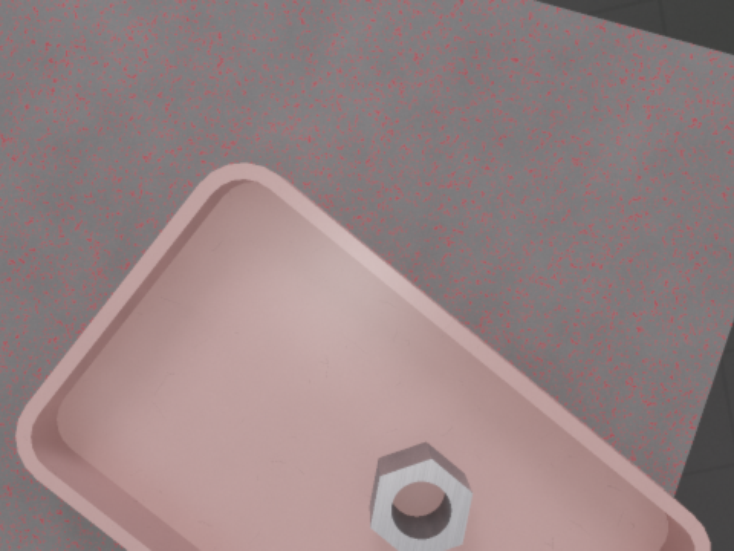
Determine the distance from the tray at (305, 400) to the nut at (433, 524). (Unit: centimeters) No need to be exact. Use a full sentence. The direct distance between the tray at (305, 400) and the nut at (433, 524) works out to 6 cm.
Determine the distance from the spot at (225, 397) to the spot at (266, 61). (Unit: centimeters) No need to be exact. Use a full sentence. The direct distance between the spot at (225, 397) and the spot at (266, 61) works out to 12 cm.
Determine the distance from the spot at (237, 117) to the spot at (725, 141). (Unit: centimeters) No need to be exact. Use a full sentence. The direct distance between the spot at (237, 117) and the spot at (725, 141) works out to 17 cm.
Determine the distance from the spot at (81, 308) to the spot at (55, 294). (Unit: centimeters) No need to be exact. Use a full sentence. The direct distance between the spot at (81, 308) and the spot at (55, 294) works out to 1 cm.
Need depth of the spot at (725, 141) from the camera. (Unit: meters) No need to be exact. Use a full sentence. Measured from the camera, the spot at (725, 141) is 0.23 m away.
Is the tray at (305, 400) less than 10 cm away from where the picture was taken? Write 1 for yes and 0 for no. 0
